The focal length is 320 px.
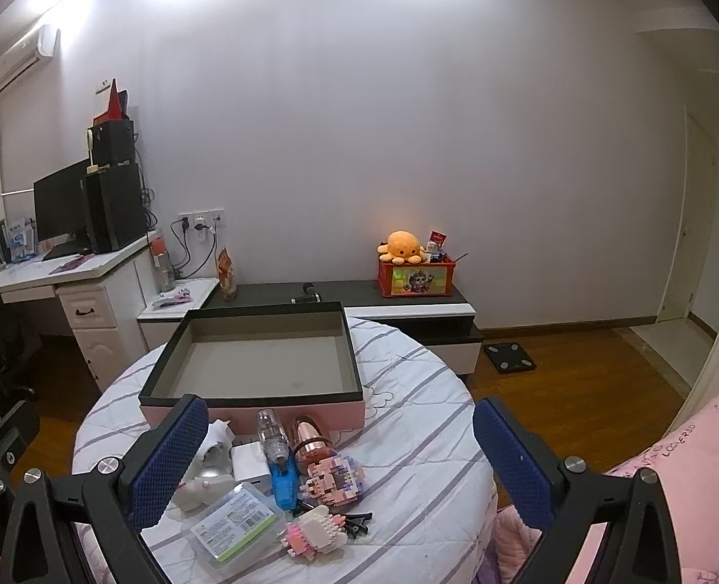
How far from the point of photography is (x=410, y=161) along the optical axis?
4.524 ft

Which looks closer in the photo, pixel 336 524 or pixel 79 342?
pixel 336 524

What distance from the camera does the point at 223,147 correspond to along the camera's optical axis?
4.106 ft

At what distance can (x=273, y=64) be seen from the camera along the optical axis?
112.3cm

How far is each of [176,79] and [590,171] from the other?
7.554ft

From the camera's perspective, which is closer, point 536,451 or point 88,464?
point 536,451

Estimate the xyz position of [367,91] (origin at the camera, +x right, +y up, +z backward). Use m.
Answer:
(0.050, 0.904, -1.227)

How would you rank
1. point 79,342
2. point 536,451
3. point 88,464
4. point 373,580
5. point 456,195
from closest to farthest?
point 536,451 < point 373,580 < point 88,464 < point 79,342 < point 456,195

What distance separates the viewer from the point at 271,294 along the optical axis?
1.40 meters

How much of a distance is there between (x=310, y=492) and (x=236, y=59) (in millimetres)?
1593

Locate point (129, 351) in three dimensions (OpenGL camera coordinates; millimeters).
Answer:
(-954, -239, -1052)

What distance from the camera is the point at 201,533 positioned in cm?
18.8

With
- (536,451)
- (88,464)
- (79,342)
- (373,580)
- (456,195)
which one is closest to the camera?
(536,451)

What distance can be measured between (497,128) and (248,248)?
4.521ft

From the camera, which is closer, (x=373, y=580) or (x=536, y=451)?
(x=536, y=451)

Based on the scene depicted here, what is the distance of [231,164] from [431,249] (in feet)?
3.33

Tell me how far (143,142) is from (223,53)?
57.9 centimetres

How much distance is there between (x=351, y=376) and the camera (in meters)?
0.43

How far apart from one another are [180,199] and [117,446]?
134.1 cm

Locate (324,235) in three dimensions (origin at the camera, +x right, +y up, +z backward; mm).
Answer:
(-161, 268, -1476)

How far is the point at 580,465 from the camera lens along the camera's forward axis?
0.192 feet

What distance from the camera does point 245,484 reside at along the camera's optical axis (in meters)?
0.25

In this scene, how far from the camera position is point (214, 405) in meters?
0.32
